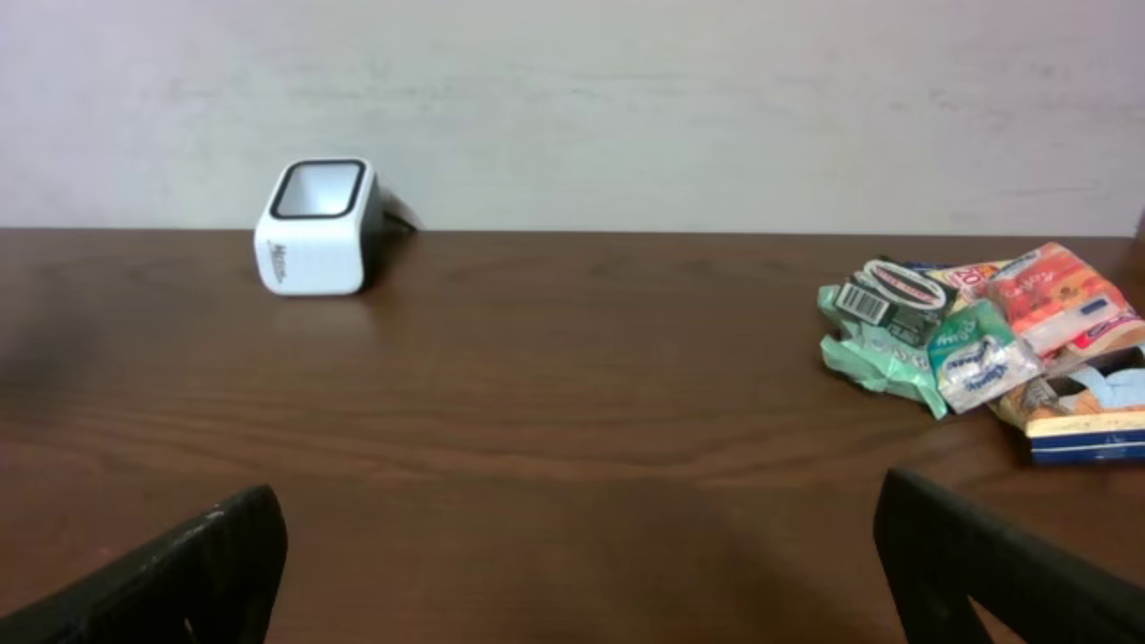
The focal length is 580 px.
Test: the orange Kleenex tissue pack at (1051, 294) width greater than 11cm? no
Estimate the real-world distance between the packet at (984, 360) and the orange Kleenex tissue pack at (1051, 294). 6.4cm
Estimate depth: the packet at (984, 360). 35.4cm
